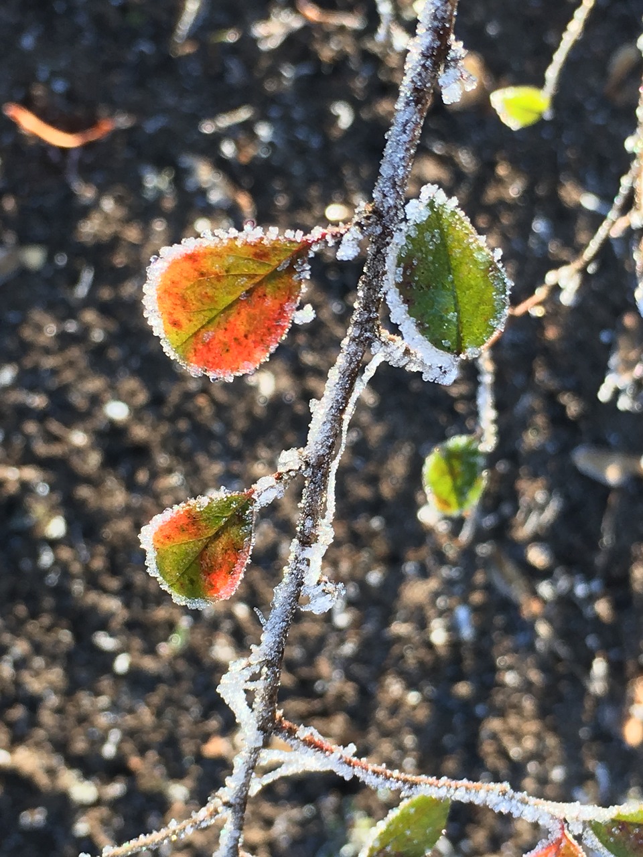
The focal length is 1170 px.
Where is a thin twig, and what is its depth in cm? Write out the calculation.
Position in the image: (445, 785)
Edges: (275, 731), (609, 819)
Apparent span = √((609 - 275)² + (819 - 731)²) = 345 px
True span ≈ 3.6 cm
Distance = focal length × true span / apparent span = 1170 × 3.6 / 345 = 12.2 cm
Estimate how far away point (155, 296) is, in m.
0.103
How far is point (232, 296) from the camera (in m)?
0.103
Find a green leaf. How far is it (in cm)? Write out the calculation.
Position in the image: (445, 279)
Edges: (424, 187), (465, 357)
Apparent span = √((465 - 424)² + (357 - 187)²) = 175 px
True span ≈ 1.5 cm
Distance = focal length × true span / apparent span = 1170 × 1.5 / 175 = 10.0 cm
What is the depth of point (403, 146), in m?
0.092
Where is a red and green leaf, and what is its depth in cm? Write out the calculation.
Position in the image: (226, 298)
Edges: (161, 337), (309, 248)
Apparent span = √((309 - 161)² + (337 - 248)²) = 173 px
True span ≈ 1.5 cm
Distance = focal length × true span / apparent span = 1170 × 1.5 / 173 = 10.1 cm
